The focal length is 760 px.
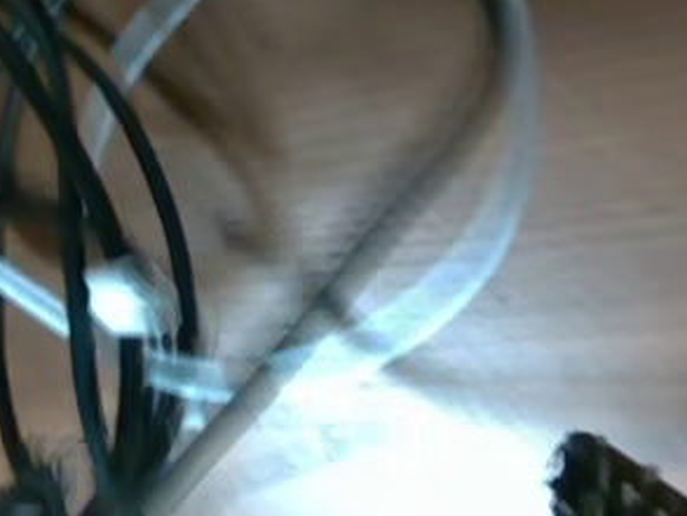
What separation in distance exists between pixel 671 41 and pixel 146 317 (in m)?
0.152

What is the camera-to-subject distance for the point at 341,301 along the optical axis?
0.673 ft

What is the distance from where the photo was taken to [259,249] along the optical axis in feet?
0.671

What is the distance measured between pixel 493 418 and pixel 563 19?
0.103 meters

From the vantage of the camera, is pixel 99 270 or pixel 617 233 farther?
pixel 99 270

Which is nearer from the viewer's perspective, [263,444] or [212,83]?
[212,83]

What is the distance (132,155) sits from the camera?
20.3 cm

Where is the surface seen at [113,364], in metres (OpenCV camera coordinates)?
(-0.067, 0.031, 0.219)

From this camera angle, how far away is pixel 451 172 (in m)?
0.193

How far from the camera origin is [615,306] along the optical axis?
0.196m

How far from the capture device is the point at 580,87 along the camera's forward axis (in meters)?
0.184

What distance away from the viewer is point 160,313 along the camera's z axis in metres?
0.213

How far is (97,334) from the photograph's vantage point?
0.217m

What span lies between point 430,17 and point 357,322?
0.080m

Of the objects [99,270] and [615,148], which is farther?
[99,270]

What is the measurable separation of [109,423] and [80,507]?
32 mm

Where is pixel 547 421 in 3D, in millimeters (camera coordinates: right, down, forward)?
(54, 43, 206)

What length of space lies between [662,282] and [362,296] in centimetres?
7.5

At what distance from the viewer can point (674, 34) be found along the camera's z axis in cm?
17.8

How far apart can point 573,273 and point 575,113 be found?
4.0 centimetres

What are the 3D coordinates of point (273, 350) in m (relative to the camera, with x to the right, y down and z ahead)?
(-0.020, 0.026, 0.211)
